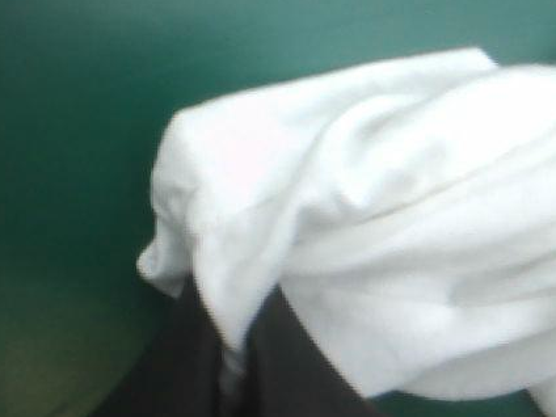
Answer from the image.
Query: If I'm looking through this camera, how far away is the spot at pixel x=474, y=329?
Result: 12.5 cm.
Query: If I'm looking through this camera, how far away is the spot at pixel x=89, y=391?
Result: 13.1 cm.
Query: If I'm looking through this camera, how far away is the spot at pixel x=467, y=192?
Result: 12.0 cm.
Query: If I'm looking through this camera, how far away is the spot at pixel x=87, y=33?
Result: 11.5 cm.
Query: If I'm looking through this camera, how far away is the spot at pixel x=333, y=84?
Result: 12.2 cm.
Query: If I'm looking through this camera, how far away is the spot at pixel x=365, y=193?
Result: 11.7 cm.
